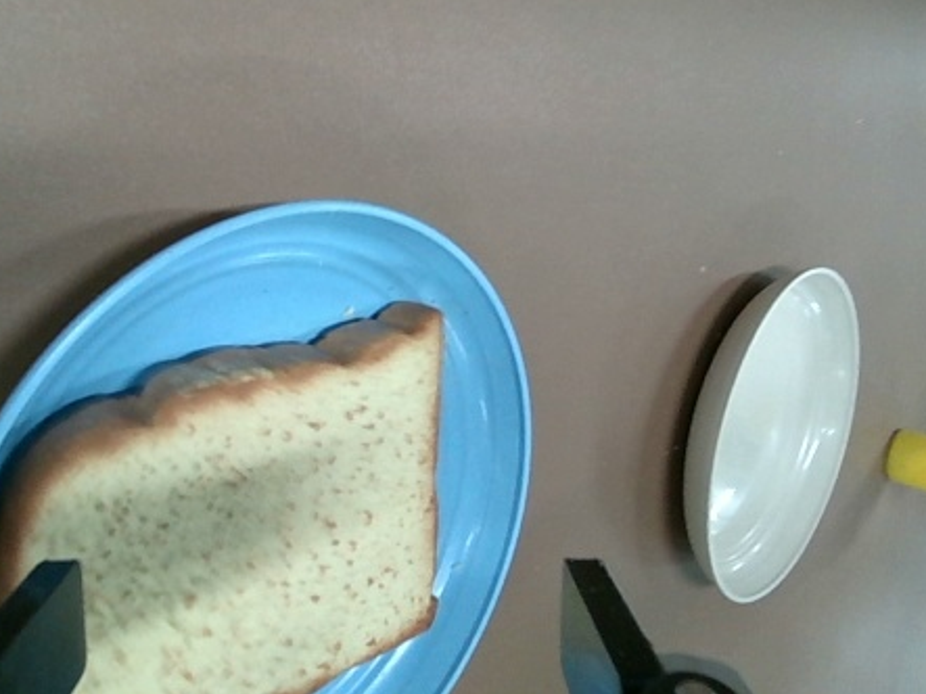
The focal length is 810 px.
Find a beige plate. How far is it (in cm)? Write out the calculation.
Location: (774, 435)
Endpoints: (722, 594), (817, 269)
Apparent span = √((817 − 722)² + (594 − 269)²) = 339 px
True span ≈ 19.4 cm
Depth = focal length × true span / apparent span = 810 × 19.4 / 339 = 46.4 cm
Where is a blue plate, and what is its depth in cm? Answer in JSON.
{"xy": [308, 272], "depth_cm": 23.9}
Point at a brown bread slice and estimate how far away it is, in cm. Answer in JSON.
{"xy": [245, 536], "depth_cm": 21.9}
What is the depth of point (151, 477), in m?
0.20
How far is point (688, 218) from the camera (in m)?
0.40
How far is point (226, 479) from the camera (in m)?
0.21
